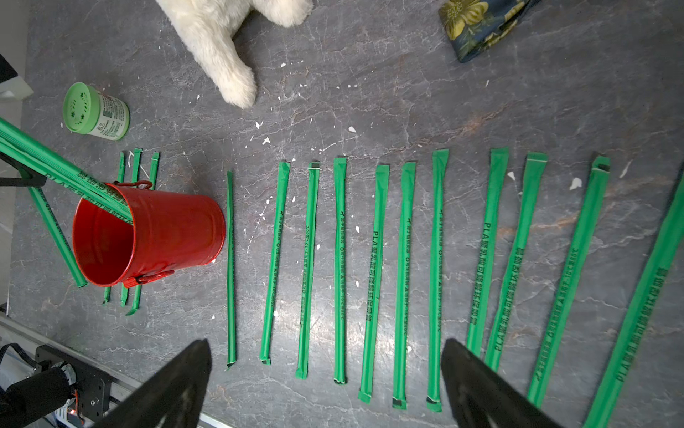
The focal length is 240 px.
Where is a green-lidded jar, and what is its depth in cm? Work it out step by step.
Location: (96, 113)
Opposite edges: (88, 133), (104, 94)
Size in pixels = √((104 - 88)² + (133 - 94)²) = 42 px
Real size ≈ 5.9 cm
Distance from the camera = focal length × real size / size in pixels = 240 × 5.9 / 42 = 33.7 cm
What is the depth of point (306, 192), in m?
0.286
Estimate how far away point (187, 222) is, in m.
0.271
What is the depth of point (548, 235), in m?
0.212
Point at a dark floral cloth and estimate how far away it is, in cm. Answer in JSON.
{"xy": [478, 23], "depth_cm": 21.5}
